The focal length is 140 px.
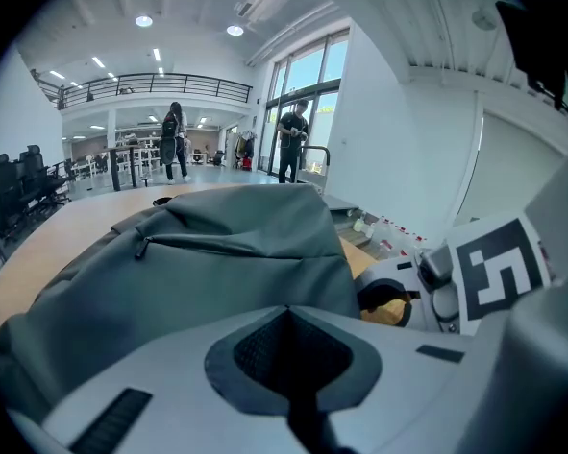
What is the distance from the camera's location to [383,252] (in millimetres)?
1820

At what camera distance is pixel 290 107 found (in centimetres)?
366.3

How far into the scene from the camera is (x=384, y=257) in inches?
67.63

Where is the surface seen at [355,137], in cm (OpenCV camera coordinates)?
(122.9, -157.5, 216.5)

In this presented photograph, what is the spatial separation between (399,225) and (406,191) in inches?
19.77

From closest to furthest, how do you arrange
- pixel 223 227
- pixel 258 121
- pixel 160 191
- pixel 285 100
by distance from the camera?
1. pixel 223 227
2. pixel 160 191
3. pixel 285 100
4. pixel 258 121

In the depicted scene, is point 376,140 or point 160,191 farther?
point 376,140

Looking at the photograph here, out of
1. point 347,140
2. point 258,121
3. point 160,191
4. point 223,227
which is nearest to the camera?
point 223,227

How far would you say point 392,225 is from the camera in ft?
5.846

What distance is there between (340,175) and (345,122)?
1.013m

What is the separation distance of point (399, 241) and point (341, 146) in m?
1.922

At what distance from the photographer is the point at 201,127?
5471 millimetres

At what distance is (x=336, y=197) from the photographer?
104.69 inches

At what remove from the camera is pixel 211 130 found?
5.751m

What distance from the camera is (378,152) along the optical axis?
1.909m

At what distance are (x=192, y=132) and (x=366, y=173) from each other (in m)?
7.367

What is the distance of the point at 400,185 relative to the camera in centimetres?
173.8

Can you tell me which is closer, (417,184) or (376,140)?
(417,184)

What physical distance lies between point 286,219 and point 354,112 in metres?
3.038

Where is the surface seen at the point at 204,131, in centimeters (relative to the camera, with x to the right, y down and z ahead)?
(-371.6, -448.6, 564.6)

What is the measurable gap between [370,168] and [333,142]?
927 millimetres

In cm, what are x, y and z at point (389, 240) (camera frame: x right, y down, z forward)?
(153.4, 18.3, 181.6)
